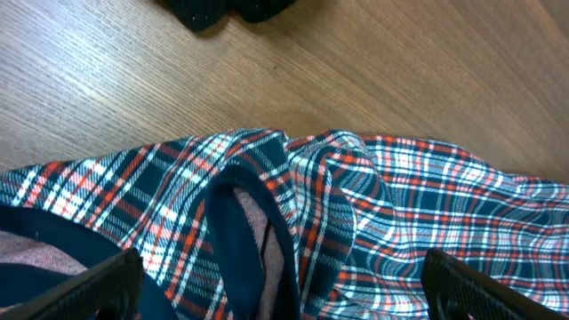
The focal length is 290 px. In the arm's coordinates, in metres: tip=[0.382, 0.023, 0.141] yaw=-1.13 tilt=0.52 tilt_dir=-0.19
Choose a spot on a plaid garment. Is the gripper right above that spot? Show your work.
Plaid garment: pixel (384, 196)
Spot straight below the gripper: (239, 212)
Error right in the image ~ 0.127 m
Error up in the image ~ 0.000 m
Image right, in the arm's axes = (cos(yaw), sin(yaw)) = (cos(-1.13), sin(-1.13)) = (0.427, -0.904)
Image up, in the arm's axes = (-sin(yaw), cos(yaw)) = (0.904, 0.427)
Move = error right * image right + error up * image up = 0.127 * (0.427, -0.904) + 0.000 * (0.904, 0.427) = (0.054, -0.115) m
Goal = tip + move = (0.382, 0.023) + (0.054, -0.115) = (0.436, -0.092) m
Length of the move = sqrt(0.054**2 + (-0.115)**2) = 0.127 m
Lined up (within 0.02 m)? 0.127 >= 0.02, so no
